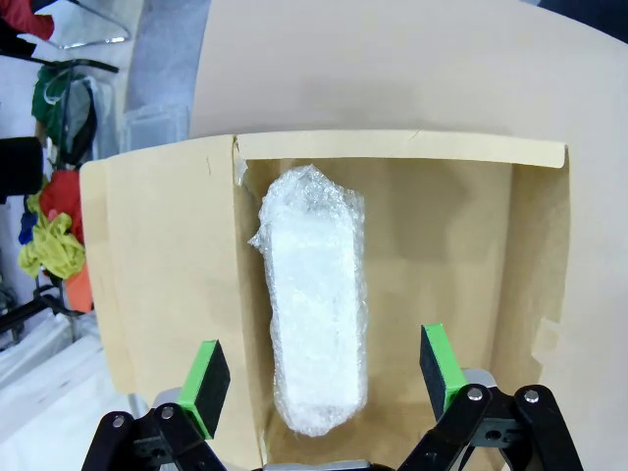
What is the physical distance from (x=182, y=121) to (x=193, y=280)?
45.66 inches

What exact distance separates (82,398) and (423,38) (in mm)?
1558

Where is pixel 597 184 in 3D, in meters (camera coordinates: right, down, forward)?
(0.233, -0.047, 0.229)

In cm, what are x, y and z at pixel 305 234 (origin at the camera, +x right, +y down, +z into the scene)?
(-0.6, -0.4, 19.4)

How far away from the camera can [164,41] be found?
114.4 centimetres

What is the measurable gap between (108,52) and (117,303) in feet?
4.699

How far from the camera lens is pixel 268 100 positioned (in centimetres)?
26.3

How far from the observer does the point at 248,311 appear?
210 mm

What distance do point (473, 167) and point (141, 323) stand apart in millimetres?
286

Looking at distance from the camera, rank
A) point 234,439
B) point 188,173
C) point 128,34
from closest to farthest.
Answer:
point 188,173
point 234,439
point 128,34

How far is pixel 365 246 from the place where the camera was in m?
0.270

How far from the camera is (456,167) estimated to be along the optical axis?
0.247 m

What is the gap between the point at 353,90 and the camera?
251 mm

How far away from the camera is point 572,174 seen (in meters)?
0.157

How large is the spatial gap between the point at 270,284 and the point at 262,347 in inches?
2.08

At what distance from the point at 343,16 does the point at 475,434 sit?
0.279 meters

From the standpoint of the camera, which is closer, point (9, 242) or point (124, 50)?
point (124, 50)

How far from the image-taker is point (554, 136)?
230mm

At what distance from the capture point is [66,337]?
55.18 inches

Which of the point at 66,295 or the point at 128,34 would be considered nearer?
the point at 128,34

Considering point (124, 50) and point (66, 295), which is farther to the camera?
point (66, 295)

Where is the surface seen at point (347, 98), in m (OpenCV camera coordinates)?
(0.023, -0.107, 0.253)

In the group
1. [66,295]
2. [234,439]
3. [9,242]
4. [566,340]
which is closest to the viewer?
[234,439]
